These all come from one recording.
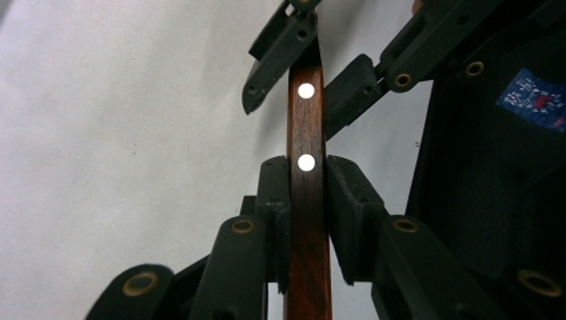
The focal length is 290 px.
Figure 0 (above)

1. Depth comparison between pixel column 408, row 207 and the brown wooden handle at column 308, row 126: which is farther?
pixel column 408, row 207
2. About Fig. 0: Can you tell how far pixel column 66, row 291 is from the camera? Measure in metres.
0.127
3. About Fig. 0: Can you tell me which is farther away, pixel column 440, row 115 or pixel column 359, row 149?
pixel column 440, row 115
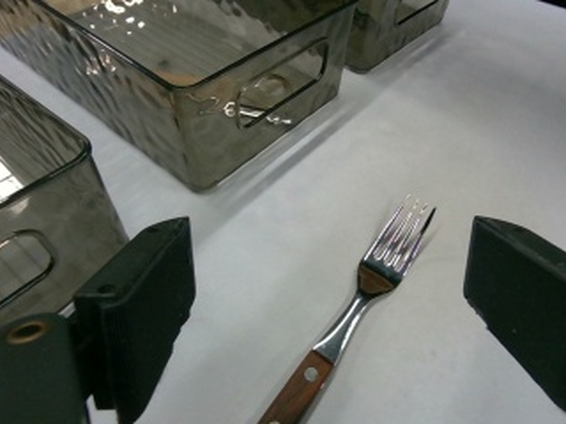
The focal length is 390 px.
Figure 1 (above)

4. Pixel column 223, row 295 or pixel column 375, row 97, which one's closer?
pixel column 223, row 295
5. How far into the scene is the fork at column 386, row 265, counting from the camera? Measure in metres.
0.211
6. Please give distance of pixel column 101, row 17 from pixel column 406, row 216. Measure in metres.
0.334
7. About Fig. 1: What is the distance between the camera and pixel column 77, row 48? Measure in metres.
0.227
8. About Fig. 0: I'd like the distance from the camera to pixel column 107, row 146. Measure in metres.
0.137
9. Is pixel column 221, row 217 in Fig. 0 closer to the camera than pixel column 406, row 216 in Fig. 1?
Yes.
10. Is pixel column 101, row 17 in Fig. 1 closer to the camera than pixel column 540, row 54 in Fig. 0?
No.
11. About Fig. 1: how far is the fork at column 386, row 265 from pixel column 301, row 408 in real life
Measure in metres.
0.089
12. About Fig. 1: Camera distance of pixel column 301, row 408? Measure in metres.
0.161
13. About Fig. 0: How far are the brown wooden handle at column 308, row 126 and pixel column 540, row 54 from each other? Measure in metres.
0.198
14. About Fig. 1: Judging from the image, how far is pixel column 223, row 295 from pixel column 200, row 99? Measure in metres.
0.099
